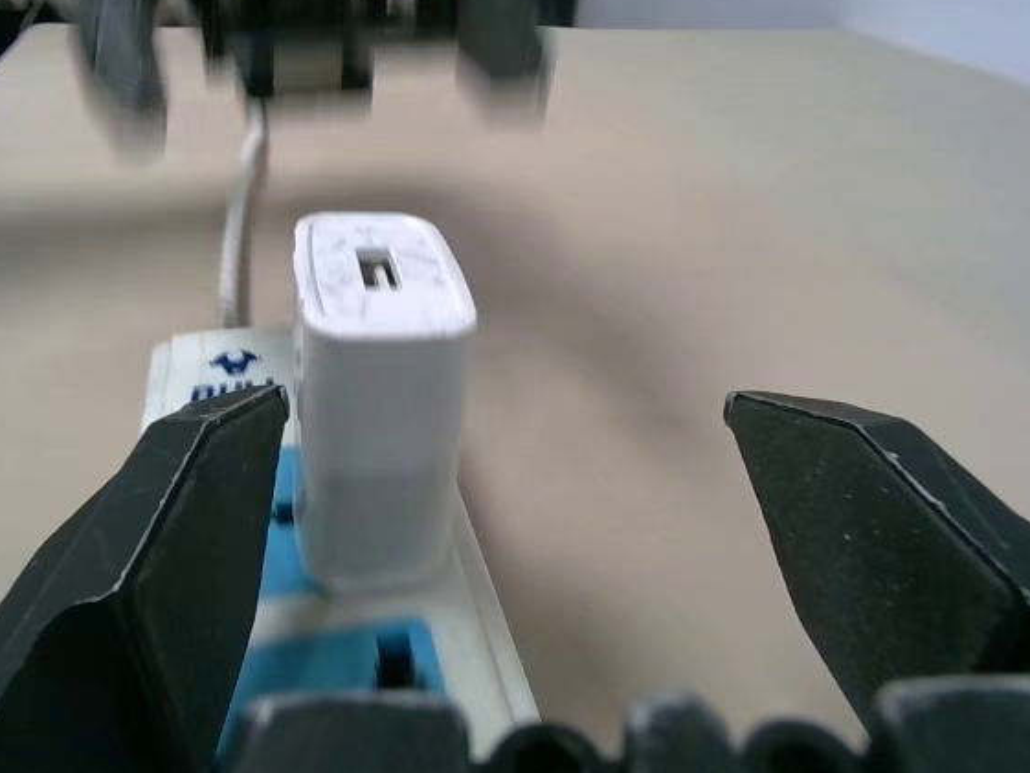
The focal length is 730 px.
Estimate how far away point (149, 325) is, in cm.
22.9
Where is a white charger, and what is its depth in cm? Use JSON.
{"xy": [384, 325], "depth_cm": 10.2}
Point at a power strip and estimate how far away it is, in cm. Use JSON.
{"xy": [437, 634], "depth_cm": 12.4}
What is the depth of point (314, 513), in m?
0.12
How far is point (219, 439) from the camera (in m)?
0.08
